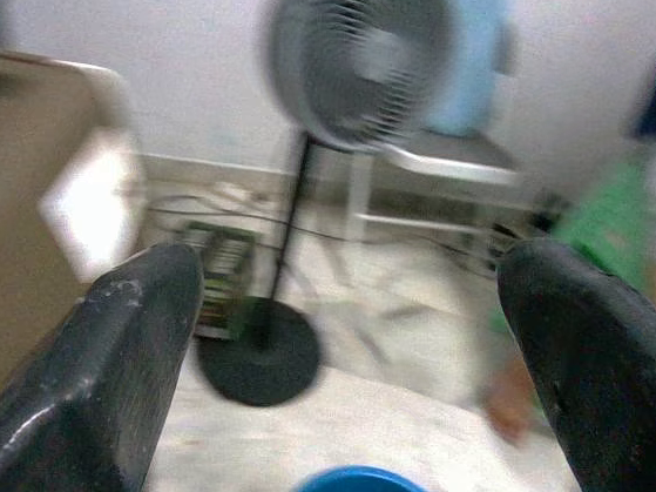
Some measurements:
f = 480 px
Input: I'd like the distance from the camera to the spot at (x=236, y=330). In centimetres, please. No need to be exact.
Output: about 101 centimetres
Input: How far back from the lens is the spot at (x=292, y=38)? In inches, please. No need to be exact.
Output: about 21 inches
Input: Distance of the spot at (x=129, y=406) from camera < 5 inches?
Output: yes
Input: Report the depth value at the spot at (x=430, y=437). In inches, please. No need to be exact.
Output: about 38 inches
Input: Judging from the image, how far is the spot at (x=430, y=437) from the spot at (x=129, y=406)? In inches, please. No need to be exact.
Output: about 40 inches
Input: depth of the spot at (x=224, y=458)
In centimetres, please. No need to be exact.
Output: about 84 centimetres
